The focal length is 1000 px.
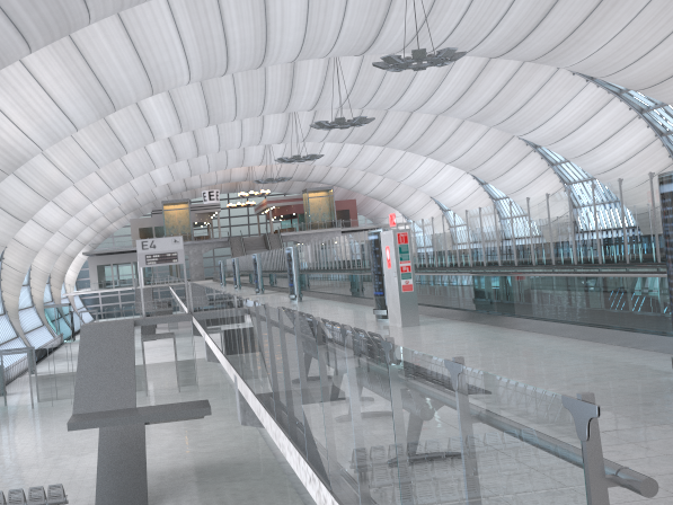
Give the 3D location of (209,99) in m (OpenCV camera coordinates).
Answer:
(-8.21, -9.84, 63.98)

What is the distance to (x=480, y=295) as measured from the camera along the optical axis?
18.0 metres

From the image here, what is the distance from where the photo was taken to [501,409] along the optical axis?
9.30 ft

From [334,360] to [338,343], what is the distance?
9.0 inches

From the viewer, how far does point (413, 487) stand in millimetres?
3972

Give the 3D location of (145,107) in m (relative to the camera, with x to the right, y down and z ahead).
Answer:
(-12.01, -9.13, 62.39)

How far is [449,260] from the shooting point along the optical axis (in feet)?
82.1

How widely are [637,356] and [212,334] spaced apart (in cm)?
990

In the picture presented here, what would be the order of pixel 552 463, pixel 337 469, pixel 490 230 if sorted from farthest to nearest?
pixel 490 230 > pixel 337 469 > pixel 552 463

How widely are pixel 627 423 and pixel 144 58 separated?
4065cm

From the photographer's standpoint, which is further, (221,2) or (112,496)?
(221,2)

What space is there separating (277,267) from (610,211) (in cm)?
4512

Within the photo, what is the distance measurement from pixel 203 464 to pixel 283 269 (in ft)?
85.6

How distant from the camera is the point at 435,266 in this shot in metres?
26.3

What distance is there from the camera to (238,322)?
12.4 meters

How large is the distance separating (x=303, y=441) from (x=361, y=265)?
28.5 metres

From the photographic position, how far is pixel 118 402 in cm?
2667

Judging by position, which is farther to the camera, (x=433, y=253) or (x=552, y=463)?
(x=433, y=253)

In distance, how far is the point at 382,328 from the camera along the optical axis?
18786mm

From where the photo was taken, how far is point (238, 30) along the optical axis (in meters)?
45.9

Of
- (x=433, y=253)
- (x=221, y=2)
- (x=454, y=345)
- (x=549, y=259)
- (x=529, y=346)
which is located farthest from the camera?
(x=221, y=2)

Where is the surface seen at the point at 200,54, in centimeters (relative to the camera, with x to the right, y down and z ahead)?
(-645, -934, 4686)

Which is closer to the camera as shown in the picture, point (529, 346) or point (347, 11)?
point (529, 346)
